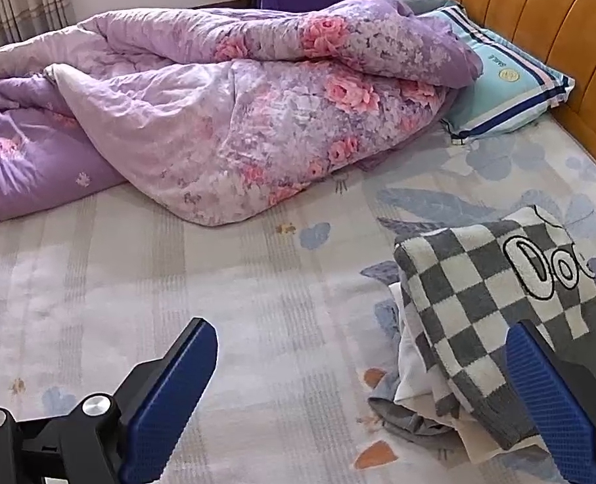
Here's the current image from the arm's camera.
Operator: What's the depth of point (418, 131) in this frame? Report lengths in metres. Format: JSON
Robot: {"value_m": 0.960}
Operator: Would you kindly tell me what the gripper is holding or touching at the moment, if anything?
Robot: Nothing; it appears empty.
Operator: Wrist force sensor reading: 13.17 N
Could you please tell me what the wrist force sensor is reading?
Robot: 13.17 N
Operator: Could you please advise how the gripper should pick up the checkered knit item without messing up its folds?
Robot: Grip it gently through all of its folded layers and lift it slowly while keeping it level.
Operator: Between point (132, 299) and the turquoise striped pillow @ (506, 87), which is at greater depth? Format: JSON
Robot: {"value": "turquoise striped pillow @ (506, 87)"}
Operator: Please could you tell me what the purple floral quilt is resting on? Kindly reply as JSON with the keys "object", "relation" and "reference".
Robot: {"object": "purple floral quilt", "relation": "on", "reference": "bed"}
